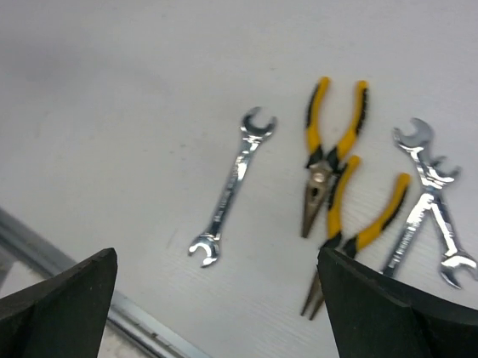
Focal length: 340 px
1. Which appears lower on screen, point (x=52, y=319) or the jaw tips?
point (x=52, y=319)
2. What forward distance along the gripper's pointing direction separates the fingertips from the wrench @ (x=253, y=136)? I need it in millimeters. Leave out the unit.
219
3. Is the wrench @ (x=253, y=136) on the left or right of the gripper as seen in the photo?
right
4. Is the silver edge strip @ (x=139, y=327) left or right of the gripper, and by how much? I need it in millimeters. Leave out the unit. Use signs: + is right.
-88
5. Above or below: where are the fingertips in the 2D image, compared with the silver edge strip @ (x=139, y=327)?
above
